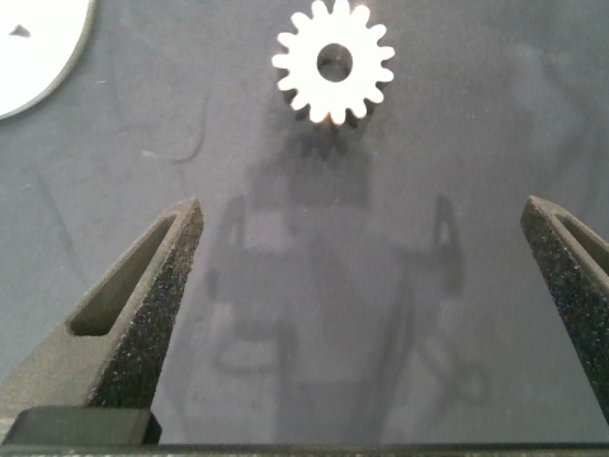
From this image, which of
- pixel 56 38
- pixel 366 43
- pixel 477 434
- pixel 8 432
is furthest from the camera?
pixel 477 434

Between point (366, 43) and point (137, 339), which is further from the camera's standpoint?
point (366, 43)

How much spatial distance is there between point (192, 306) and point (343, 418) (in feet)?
0.339

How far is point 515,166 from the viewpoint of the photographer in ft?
0.666

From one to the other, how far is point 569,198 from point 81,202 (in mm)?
249

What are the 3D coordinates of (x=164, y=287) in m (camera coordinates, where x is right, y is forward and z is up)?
(-0.033, 0.100, -0.014)

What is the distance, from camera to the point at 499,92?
19.8 cm

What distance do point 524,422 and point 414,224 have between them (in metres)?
0.131

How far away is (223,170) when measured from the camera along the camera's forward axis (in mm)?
208

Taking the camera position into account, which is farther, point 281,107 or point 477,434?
point 477,434

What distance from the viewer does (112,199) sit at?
213mm

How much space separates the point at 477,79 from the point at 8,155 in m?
0.236

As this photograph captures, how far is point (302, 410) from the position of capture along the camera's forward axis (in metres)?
0.227

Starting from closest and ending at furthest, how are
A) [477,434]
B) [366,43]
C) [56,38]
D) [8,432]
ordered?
[8,432] → [366,43] → [56,38] → [477,434]

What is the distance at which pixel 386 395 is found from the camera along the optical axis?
22.4 cm

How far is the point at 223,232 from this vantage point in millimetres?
213

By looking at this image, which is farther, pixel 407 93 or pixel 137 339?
pixel 407 93

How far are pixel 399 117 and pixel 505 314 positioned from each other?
0.119 m

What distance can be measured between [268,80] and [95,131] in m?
0.089

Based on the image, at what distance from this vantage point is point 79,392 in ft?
0.224

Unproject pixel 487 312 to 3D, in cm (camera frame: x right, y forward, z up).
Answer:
(9.8, 21.5, -4.5)

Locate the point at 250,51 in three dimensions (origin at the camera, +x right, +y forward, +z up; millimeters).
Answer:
(-26, 199, 85)

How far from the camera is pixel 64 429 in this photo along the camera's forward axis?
0.062 meters
